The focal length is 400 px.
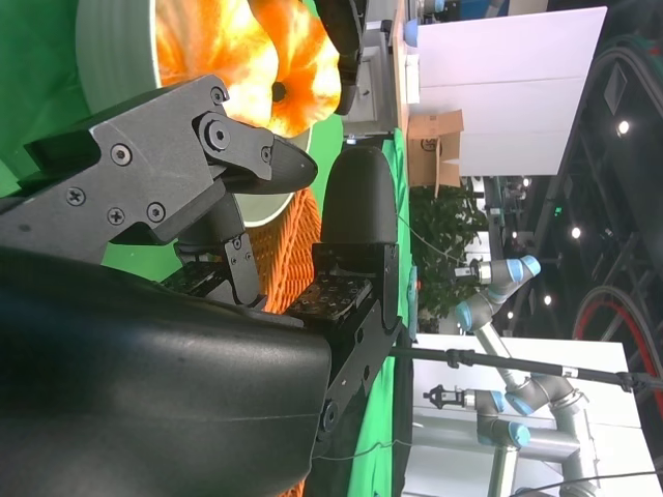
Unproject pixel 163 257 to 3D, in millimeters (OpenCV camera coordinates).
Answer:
(-138, 8, 320)

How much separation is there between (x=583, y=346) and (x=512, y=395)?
22.46 inches

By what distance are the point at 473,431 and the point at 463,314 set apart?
1.519 feet

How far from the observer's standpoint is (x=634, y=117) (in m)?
3.88

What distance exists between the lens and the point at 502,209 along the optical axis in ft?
18.26

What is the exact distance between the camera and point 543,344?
1.97m

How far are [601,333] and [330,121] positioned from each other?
545.1 cm

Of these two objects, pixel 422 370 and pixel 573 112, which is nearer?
pixel 422 370

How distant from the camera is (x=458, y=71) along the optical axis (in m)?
2.26

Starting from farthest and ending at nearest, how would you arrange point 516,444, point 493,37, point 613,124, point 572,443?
point 613,124 → point 493,37 → point 572,443 → point 516,444

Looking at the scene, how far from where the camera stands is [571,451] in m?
1.50

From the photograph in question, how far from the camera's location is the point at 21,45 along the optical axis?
0.21 meters

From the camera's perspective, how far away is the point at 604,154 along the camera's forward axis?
4.50 metres

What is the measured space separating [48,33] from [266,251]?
8.12 inches

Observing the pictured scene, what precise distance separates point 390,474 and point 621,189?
4.67 meters

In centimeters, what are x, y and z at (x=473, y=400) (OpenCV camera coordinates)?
(49.8, 55.4, 144.9)

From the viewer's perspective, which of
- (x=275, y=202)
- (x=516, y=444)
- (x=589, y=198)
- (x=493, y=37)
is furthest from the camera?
(x=589, y=198)

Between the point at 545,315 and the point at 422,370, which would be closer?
the point at 422,370

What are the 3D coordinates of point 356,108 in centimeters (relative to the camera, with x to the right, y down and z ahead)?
(11.5, -78.0, 225.1)

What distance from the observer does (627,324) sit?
4352 mm

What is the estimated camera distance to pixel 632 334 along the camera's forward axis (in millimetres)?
4330

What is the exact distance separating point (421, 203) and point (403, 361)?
3735 mm

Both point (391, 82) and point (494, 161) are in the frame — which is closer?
point (391, 82)
